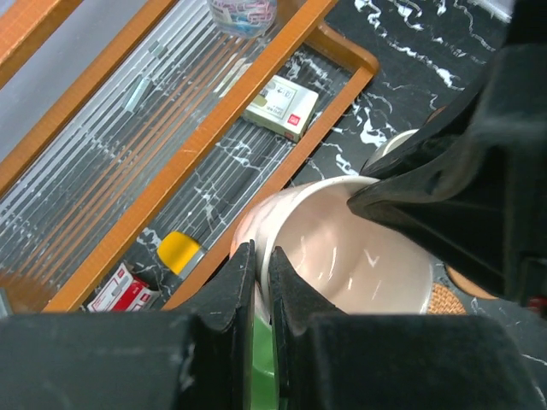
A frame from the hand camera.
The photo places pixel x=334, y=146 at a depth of 43.0 cm.
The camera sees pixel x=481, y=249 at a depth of 11.7 cm.
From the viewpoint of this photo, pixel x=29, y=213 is 44.5 cm away.
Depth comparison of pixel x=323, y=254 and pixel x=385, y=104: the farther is pixel x=385, y=104.
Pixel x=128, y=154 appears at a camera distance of 45.2 cm.
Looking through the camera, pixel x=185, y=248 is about 40.1 cm away.
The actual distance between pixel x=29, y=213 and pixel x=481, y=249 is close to 51.3 cm.
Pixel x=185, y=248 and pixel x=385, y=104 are 31.2 cm apart.
